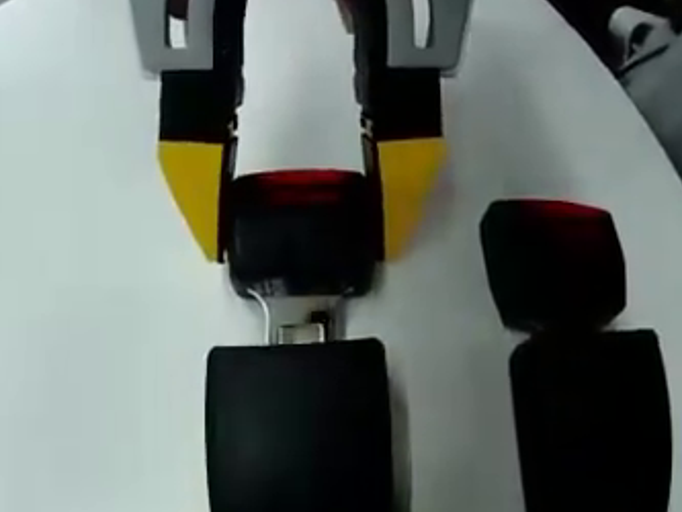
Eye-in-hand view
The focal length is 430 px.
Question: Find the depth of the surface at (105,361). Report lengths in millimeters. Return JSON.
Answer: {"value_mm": 145}

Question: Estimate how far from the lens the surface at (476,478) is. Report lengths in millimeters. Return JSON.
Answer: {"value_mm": 126}

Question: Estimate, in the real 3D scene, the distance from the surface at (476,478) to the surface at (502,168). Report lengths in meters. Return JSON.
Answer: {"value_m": 0.138}

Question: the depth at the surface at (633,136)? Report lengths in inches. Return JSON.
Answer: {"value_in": 8.7}

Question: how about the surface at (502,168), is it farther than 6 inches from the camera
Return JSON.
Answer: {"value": true}

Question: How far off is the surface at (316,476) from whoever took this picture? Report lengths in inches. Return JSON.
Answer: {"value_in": 3.7}

